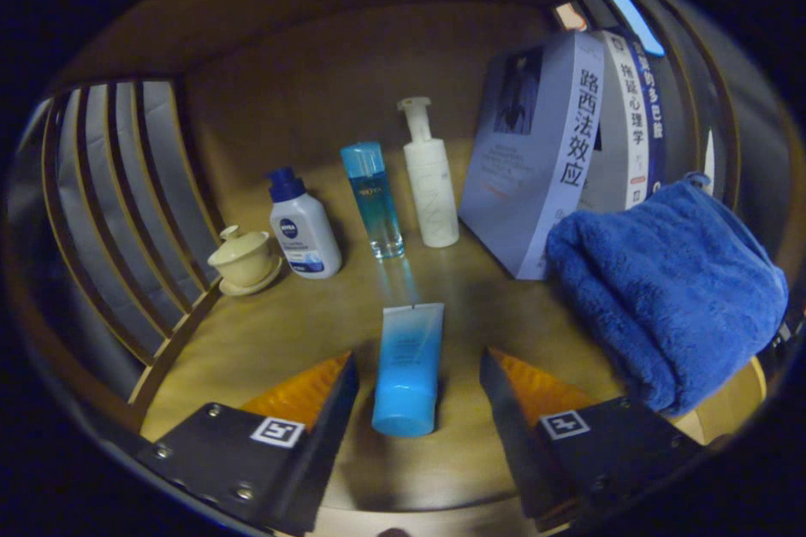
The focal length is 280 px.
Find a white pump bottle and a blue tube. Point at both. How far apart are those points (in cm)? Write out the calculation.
White pump bottle: at (430, 180), depth ≈ 27.1 cm
Blue tube: at (407, 368), depth ≈ 13.2 cm
Offset in the image plane ≈ 15.1 cm
Depth offset = 27.1 − 13.2 = 13.9 cm
Straight-line distance = √(offset in the image plane² + depth offset²) = √(15.1² + 13.9²) = 20.5 cm
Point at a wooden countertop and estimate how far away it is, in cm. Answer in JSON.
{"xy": [275, 335], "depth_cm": 21.6}
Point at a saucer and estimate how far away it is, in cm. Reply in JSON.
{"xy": [252, 288], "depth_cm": 27.0}
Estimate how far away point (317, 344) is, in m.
0.20
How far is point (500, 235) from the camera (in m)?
0.25
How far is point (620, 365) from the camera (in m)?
0.12
